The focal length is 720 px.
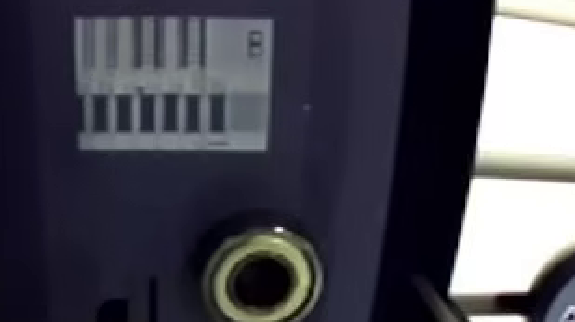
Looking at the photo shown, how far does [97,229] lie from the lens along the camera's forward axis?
0.626 feet

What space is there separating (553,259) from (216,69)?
0.436ft

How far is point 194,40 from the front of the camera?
17.8 cm

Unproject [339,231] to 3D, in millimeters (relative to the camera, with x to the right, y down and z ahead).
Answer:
(15, 20, 205)

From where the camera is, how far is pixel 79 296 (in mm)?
197

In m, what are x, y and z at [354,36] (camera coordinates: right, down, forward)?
(0.018, -0.033, 0.186)

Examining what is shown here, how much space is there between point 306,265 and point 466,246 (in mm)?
62

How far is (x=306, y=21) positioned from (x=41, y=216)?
3.47 inches

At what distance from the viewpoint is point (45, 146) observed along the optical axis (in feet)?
0.589

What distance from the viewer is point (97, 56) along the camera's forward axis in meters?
0.175

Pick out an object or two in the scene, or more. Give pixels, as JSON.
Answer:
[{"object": "small metal ring bearing", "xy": [261, 280]}]

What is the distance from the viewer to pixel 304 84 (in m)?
0.188

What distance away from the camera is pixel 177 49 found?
0.178m

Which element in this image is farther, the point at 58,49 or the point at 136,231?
the point at 136,231

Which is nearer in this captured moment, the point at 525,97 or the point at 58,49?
the point at 58,49

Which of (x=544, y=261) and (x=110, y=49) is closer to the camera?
(x=110, y=49)

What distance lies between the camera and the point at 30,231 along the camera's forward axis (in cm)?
18.4

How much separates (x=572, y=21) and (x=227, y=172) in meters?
0.119
